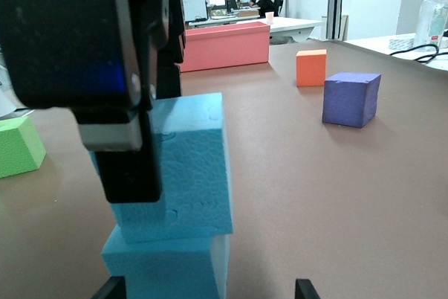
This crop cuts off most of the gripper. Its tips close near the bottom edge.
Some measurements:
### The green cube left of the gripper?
Yep

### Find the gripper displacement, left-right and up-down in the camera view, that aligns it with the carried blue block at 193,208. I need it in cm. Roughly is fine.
Left by 1 cm and up by 5 cm

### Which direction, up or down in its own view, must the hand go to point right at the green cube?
Up

